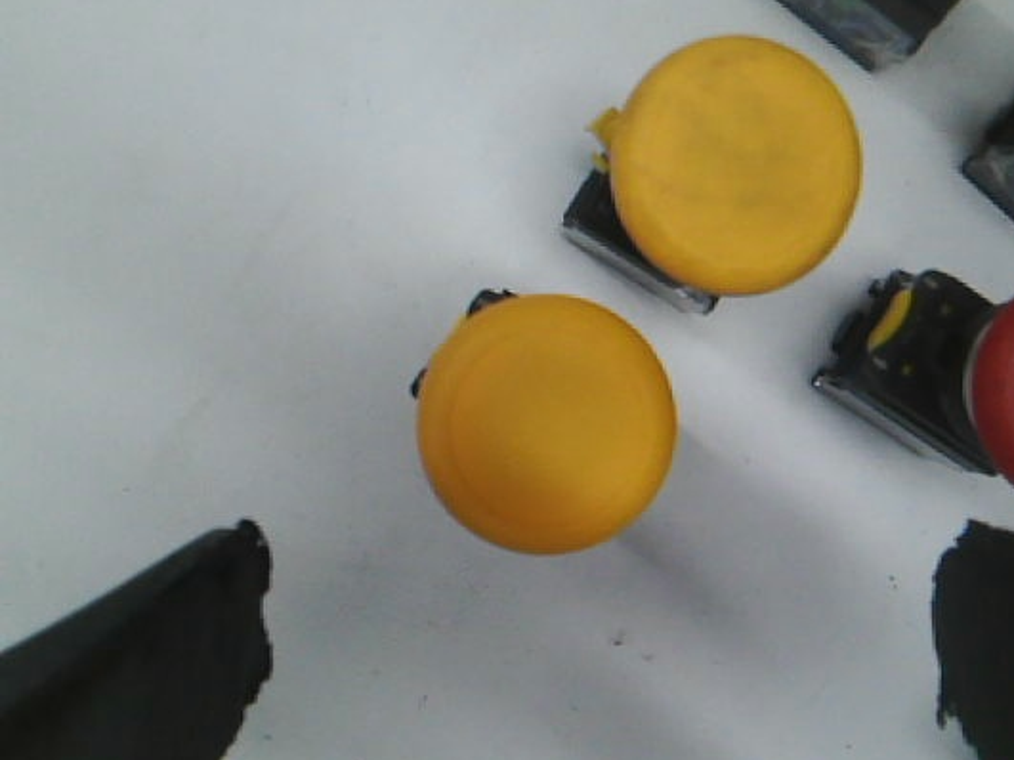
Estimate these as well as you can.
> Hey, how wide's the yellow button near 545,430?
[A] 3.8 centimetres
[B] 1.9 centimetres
[A] 3.8 centimetres
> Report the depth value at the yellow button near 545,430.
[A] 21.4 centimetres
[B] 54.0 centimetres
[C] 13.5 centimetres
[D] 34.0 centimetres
[C] 13.5 centimetres
